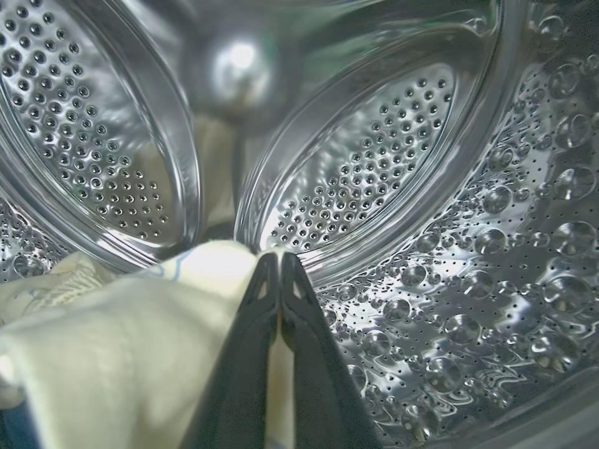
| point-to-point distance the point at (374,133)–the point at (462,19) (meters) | 0.120 |
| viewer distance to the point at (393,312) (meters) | 0.295 |
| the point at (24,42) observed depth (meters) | 0.229 |
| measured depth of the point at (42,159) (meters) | 0.278 |
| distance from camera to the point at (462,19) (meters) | 0.265 |
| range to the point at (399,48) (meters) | 0.276 |
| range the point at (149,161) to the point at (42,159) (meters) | 0.102 |
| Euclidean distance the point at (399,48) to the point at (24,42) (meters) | 0.326 |
